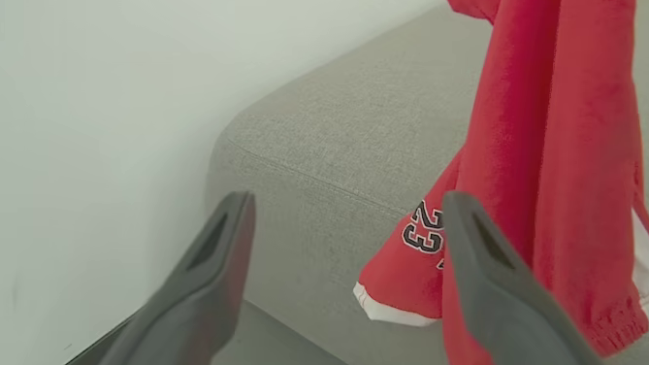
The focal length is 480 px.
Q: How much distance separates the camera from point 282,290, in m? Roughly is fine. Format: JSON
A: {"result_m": 0.53}
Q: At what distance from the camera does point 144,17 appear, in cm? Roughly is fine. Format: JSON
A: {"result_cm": 54}
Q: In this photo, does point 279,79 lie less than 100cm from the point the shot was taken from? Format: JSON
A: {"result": true}
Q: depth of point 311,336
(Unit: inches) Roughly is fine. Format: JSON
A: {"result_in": 21}
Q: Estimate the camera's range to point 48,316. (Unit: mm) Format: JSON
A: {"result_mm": 600}
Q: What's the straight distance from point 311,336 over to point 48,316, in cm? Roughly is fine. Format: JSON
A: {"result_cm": 32}
